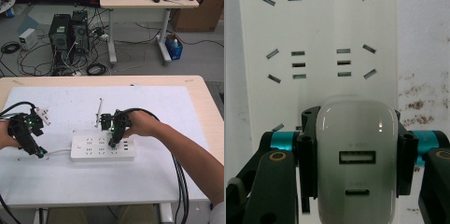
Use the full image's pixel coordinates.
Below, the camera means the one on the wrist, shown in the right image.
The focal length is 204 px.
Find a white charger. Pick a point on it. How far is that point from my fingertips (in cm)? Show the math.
Where the fingertips would meet: at (343, 123), depth ≈ 11.2 cm
White charger: at (356, 162), depth ≈ 7.9 cm
Ahead = object depth − fingertip depth = 7.9 − 11.2 = -3.3 cm
Right of the fingertips ≈ 0.3 cm
Down from the fingertips ≈ 1.3 cm
Total distance = √(ahead² + right² + down²) = √((-3.3)² + 0.3² + 1.3²) = 3.6 cm
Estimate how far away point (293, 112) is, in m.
0.12
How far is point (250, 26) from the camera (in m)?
0.11
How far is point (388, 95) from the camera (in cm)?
11.5
